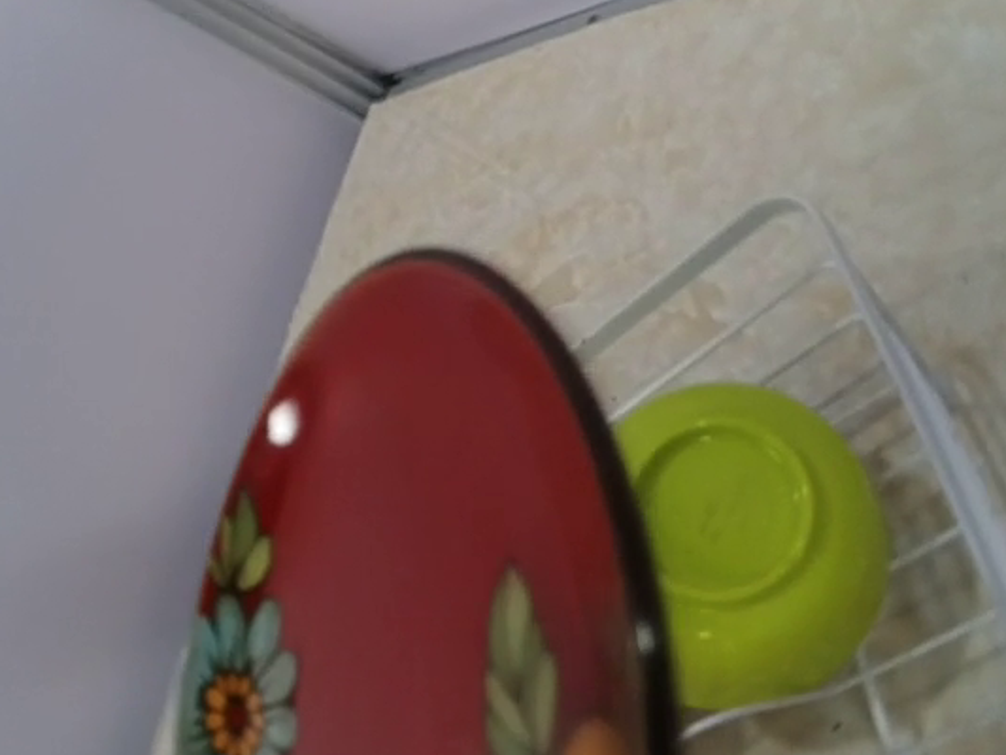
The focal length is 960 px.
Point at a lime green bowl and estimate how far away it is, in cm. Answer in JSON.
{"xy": [765, 525], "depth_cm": 27.9}
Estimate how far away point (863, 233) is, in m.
0.398
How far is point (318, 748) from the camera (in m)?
0.163
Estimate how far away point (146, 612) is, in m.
0.766
